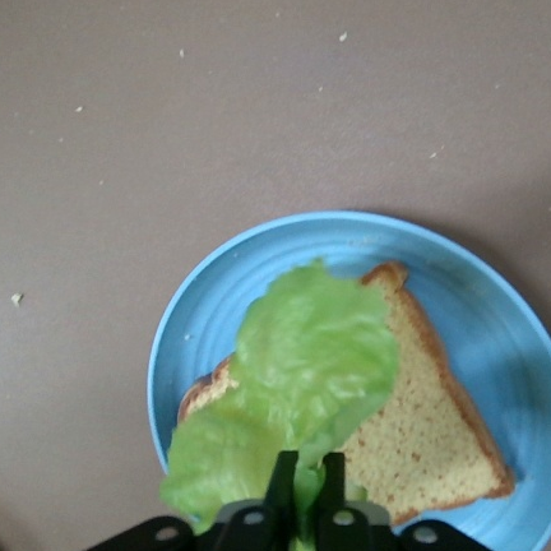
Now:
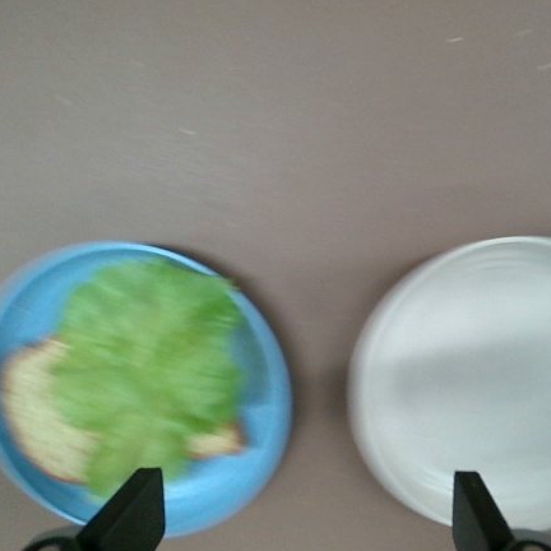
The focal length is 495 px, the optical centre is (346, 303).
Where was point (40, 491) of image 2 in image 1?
hidden
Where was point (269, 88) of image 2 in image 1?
out of view
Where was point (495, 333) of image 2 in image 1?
out of view
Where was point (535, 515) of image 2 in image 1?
out of view
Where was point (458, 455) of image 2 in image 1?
out of view
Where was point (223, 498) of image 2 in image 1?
hidden
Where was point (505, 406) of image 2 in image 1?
out of view
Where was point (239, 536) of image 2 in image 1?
out of view
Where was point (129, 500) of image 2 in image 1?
on the gripper
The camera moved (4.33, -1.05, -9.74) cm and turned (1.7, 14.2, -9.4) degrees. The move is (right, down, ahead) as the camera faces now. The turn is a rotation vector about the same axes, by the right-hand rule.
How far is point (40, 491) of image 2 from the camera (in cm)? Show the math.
Match in image 1: hidden, so can't triangulate
Estimated depth ≈ 33.0 cm
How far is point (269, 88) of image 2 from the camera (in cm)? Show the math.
Match in image 1: out of view, so can't triangulate
Estimated depth ≈ 30.3 cm
